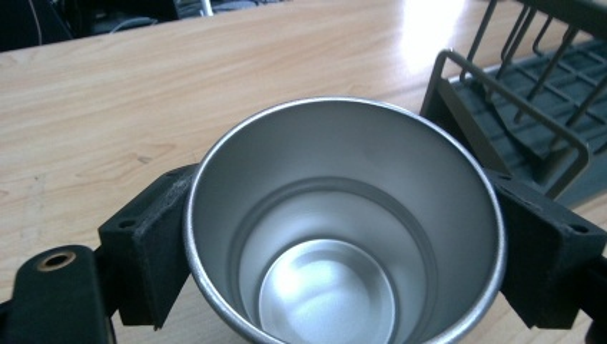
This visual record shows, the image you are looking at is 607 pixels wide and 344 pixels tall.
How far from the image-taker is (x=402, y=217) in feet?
0.324

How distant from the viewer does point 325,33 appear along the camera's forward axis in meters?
0.315

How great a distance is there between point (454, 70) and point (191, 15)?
178.7cm

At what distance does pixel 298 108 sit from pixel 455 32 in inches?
11.90

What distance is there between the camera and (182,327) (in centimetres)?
13.7

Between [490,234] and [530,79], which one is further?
[530,79]

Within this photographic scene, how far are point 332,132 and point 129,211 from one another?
5.7 centimetres

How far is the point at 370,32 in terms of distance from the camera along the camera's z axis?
12.46 inches

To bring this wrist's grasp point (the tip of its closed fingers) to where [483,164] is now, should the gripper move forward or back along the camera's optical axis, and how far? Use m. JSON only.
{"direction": "forward", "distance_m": 0.061}

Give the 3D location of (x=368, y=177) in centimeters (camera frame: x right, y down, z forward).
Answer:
(2.1, 0.1, 9.9)

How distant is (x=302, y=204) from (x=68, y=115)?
228 mm

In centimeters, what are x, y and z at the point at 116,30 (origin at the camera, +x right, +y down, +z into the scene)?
(-98.2, -74.3, 161.8)

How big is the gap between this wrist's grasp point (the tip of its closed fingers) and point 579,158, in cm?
10.4

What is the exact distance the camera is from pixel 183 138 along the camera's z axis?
8.53 inches

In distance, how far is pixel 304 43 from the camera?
11.90 inches

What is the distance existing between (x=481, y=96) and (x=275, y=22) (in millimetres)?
235

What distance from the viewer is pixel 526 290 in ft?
0.234

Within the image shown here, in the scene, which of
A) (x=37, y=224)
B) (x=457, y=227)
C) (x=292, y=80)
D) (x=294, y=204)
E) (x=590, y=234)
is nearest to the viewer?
(x=590, y=234)

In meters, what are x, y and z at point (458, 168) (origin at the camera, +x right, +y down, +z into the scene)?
(0.041, -0.001, 0.082)

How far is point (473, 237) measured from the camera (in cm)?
7.8

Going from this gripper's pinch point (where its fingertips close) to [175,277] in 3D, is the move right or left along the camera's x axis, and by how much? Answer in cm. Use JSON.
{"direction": "left", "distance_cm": 4.1}

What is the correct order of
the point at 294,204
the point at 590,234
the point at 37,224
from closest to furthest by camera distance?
the point at 590,234 < the point at 294,204 < the point at 37,224

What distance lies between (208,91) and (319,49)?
0.372ft

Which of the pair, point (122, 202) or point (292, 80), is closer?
point (122, 202)

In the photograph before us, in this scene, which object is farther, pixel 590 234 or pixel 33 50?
pixel 33 50

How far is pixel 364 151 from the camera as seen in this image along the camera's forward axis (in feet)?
0.309

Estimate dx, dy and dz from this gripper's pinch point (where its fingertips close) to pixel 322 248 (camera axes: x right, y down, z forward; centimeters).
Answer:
(-0.2, 2.1, 0.3)
